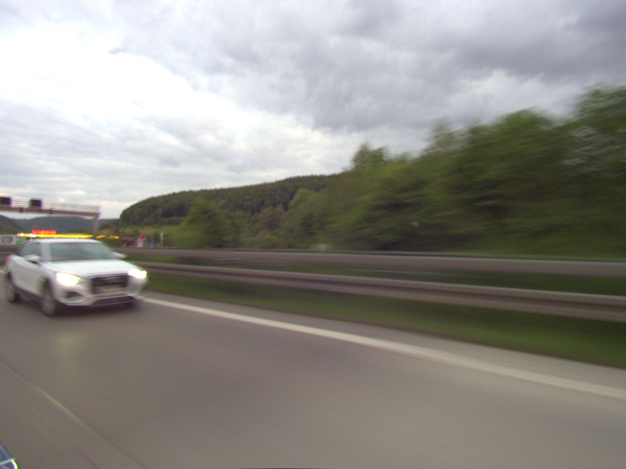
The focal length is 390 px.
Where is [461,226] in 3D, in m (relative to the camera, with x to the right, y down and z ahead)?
(12.95, -0.66, 35.33)

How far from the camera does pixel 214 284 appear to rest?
10.9 meters

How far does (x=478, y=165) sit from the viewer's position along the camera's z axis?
39931mm

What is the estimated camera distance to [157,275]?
12.7 meters

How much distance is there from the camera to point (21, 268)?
9.79 metres

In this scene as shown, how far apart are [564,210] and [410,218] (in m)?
11.8

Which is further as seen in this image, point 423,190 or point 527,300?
point 423,190

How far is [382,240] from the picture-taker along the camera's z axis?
38.4 meters

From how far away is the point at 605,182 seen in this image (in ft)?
112

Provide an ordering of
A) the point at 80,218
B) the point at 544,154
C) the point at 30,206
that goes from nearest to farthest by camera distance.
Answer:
the point at 544,154 → the point at 30,206 → the point at 80,218

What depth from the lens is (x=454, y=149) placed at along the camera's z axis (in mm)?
41180

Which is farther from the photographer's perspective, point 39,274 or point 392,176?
point 392,176

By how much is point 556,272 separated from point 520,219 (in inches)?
1235

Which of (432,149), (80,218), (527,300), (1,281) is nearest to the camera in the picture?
(527,300)

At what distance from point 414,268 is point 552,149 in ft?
113

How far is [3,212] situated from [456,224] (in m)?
57.2

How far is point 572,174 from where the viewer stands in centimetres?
4031

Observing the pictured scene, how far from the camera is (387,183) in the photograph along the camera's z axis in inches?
1620

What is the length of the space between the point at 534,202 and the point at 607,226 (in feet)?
17.8

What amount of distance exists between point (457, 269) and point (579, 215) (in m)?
28.5

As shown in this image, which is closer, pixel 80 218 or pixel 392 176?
pixel 392 176

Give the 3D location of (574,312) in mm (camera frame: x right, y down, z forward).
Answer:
(3621, 1061, 5711)

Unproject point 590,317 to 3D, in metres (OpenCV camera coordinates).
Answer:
(3.99, 1.17, 5.94)
